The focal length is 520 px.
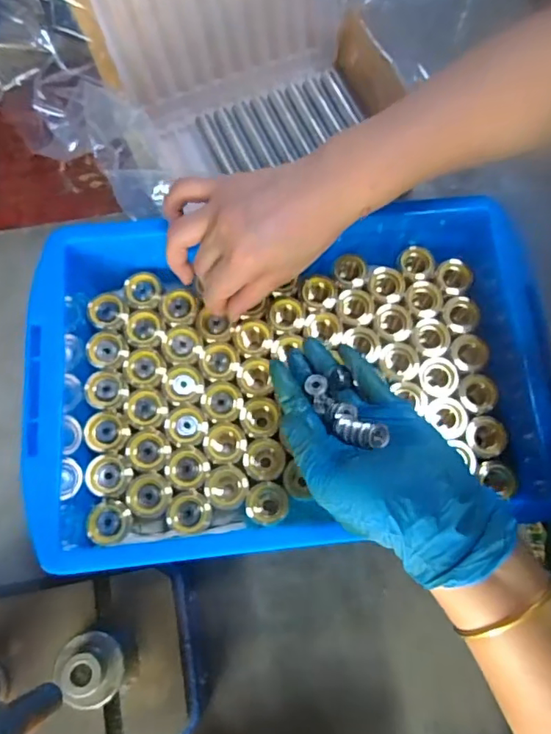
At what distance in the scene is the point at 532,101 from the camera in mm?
307

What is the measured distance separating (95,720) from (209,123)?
1.678 feet

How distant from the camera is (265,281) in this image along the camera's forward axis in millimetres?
357

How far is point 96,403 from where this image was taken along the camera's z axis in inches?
15.45

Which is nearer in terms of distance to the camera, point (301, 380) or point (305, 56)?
point (301, 380)

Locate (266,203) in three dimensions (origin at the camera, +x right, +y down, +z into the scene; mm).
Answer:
(-5, -104, 337)

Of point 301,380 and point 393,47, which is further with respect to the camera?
point 393,47

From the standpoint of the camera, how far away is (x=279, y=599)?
1.298ft

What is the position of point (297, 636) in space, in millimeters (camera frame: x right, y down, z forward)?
(17, 203, 385)

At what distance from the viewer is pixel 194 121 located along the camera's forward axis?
538 millimetres

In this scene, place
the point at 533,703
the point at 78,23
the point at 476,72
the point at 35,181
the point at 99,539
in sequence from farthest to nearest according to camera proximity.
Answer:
1. the point at 35,181
2. the point at 78,23
3. the point at 99,539
4. the point at 476,72
5. the point at 533,703

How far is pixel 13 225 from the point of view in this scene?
0.52 metres

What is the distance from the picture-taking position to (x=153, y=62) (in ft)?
1.61

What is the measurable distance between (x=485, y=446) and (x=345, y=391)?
0.395ft

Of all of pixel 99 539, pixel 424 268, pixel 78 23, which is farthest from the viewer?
pixel 78 23

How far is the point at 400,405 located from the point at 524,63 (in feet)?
0.70

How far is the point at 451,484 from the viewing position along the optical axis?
28.1 centimetres

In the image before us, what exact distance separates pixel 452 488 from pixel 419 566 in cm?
4.6

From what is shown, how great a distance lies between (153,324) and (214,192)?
119 millimetres

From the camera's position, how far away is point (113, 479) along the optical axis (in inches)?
15.00

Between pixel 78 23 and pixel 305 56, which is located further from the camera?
pixel 305 56

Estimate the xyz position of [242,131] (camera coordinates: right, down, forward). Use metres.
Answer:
(-0.031, -0.230, 0.520)

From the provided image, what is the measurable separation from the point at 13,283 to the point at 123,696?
0.36 m
